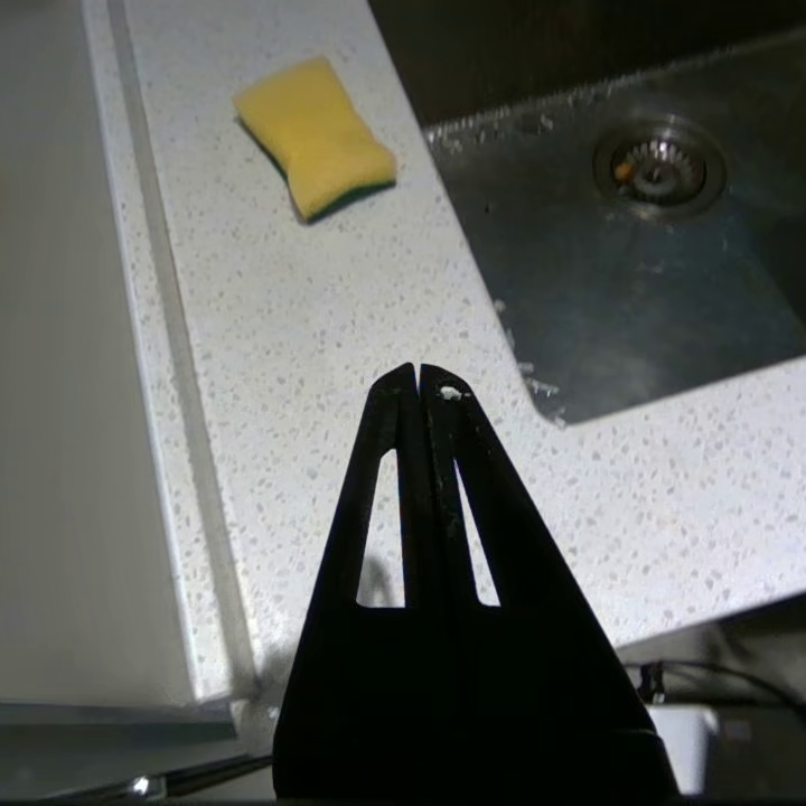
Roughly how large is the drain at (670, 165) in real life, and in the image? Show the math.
Actual span ≈ 11.6 cm
Edges: (594, 173), (722, 161)
Apparent span = √((722 − 594)² + (173 − 161)²) = 129 px
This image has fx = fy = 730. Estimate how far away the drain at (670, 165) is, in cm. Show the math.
Depth = focal length × actual span ÷ apparent span = 730 × 11.6 ÷ 129 = 65.6 cm
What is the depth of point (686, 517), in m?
0.321
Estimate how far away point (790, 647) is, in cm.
105.5
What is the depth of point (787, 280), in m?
0.612
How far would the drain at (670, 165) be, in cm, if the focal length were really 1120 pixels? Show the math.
Depth = focal length × actual span ÷ apparent span = 1120 × 11.6 ÷ 129 = 100.7 cm
